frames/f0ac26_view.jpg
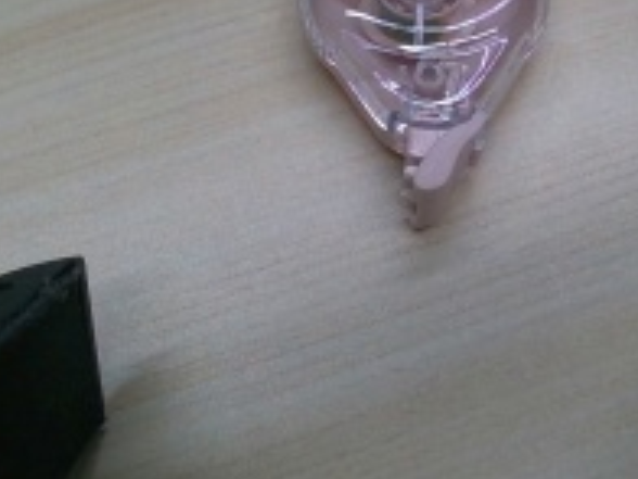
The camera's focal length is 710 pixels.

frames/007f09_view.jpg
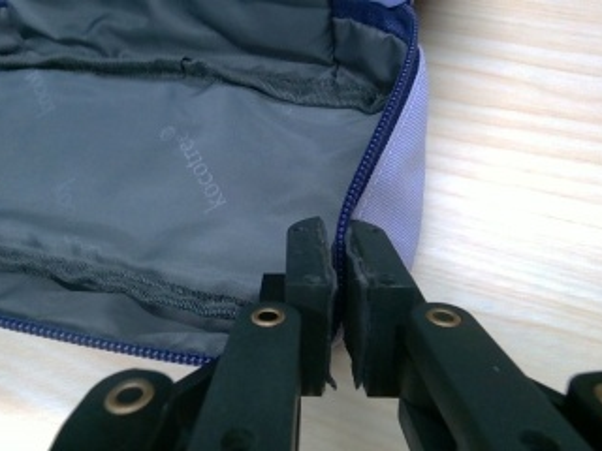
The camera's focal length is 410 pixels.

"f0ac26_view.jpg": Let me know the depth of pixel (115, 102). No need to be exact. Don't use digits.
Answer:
one hundred twenty-five millimetres
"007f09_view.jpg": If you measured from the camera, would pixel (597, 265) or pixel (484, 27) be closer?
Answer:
pixel (597, 265)
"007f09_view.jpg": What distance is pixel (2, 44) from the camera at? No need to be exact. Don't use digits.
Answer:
two hundred five millimetres
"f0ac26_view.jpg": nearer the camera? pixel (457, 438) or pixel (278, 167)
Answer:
pixel (457, 438)
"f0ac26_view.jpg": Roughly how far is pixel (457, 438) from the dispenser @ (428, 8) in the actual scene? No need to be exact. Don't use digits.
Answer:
sixty-nine millimetres
